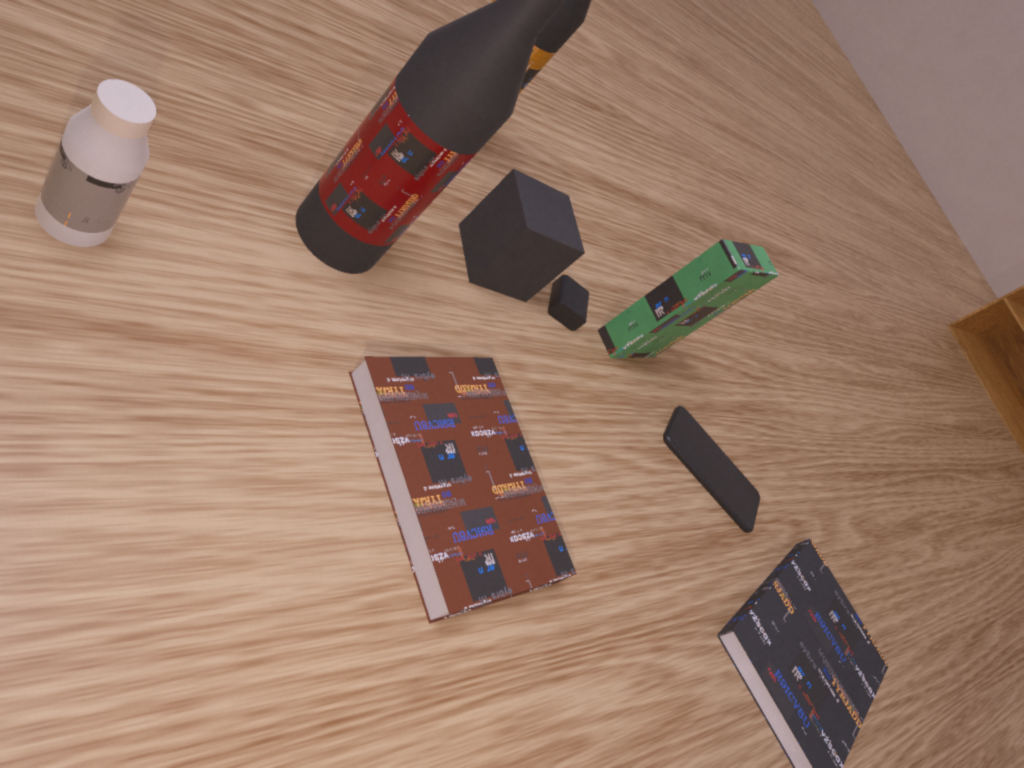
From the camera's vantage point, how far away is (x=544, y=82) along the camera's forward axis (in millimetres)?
1047

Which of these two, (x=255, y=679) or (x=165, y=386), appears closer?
(x=255, y=679)

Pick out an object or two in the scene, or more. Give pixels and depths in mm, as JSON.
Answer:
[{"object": "bottle", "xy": [96, 165], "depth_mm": 424}]

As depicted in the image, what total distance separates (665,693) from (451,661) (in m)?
0.215

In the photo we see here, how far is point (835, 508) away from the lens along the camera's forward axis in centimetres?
99.6

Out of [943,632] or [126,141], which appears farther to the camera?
[943,632]

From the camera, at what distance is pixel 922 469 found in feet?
4.220

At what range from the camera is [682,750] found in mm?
604

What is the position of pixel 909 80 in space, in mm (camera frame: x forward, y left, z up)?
(2881, -1510, 1153)

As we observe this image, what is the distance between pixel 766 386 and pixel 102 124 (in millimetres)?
861

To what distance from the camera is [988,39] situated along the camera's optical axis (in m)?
2.695

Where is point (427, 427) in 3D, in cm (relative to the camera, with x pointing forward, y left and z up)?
(56.0, 6.2, -3.2)

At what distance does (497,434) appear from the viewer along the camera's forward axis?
0.605 metres

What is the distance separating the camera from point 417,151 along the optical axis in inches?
20.56

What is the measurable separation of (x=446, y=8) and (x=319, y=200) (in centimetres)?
51.2

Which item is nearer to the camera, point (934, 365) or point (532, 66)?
point (532, 66)

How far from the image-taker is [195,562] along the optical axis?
428mm

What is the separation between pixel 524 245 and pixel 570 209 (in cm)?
7.8
